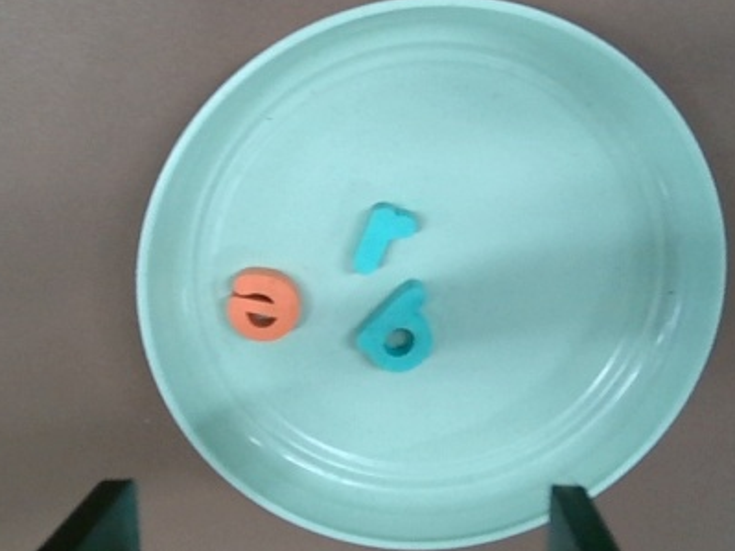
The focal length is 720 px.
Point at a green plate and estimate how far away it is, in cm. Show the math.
Position in the image: (577, 222)
Edges: (166, 404), (693, 140)
Size in pixels = √((693 − 166)² + (404 − 140)²) = 589 px
Actual size ≈ 19.5 cm
Depth = focal length × actual size / size in pixels = 720 × 19.5 / 589 = 23.8 cm
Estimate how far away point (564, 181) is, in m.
0.249
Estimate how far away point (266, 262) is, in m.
0.250
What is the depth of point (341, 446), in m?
0.272
